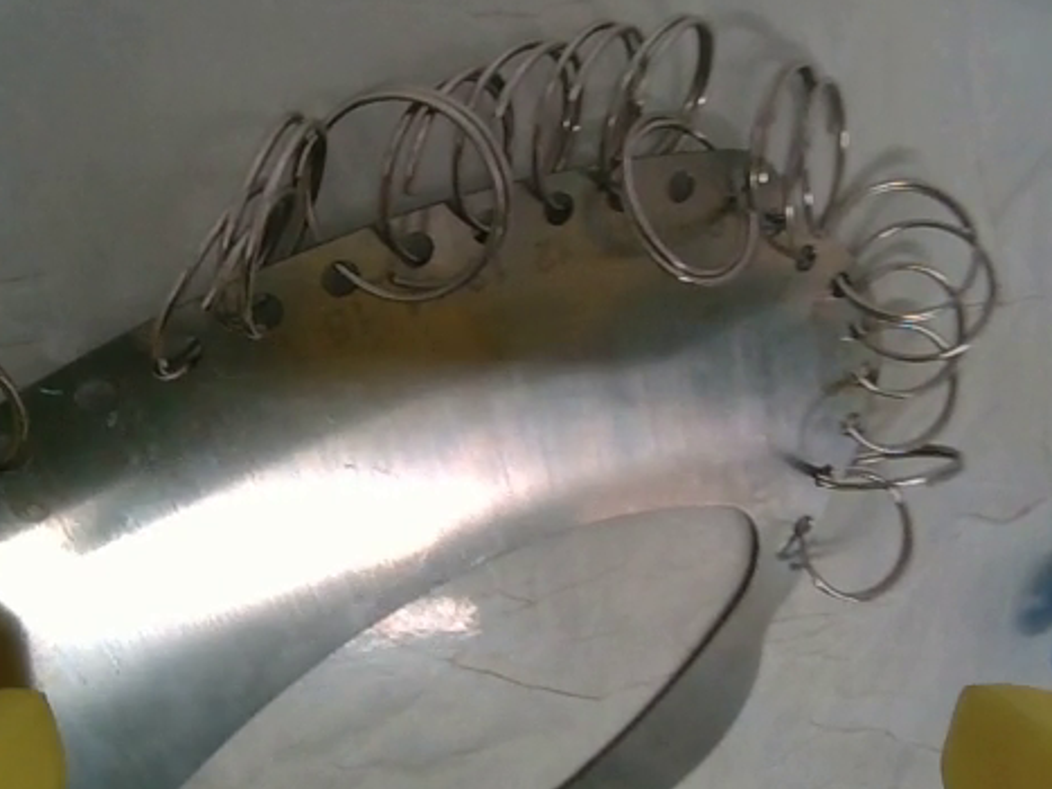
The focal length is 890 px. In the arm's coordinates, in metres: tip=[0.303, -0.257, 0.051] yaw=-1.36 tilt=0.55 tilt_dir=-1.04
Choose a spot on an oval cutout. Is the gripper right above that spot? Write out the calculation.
Oval cutout: at (478, 695)
Going straight down, the gripper lands at: (379, 602)
Offset right in the picture ≈ 0.015 m
Offset up in the picture ≈ -0.021 m
Picture right, in the arm's axes = (cos(yaw), sin(yaw)) = (cos(-1.36), sin(-1.36)) = (0.209, -0.978)
Picture up, in the arm's axes = (-sin(yaw), cos(yaw)) = (0.978, 0.209)
Move = offset right * picture right + offset up * picture up = 0.015 * (0.209, -0.978) + (-0.021) * (0.978, 0.209) = (-0.017, -0.019) m
Goal = tip + move = (0.303, -0.257) + (-0.017, -0.019) = (0.286, -0.276) m
Distance to move = sqrt((-0.017)^2 + (-0.019)^2) = 0.025 m
Lined up (within 0.02 m)? 0.025 >= 0.02, so no
